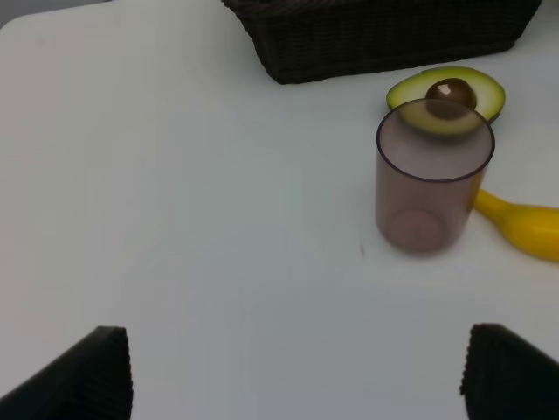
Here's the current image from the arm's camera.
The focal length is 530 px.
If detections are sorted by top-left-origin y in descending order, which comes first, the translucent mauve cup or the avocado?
the translucent mauve cup

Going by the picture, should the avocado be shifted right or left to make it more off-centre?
right

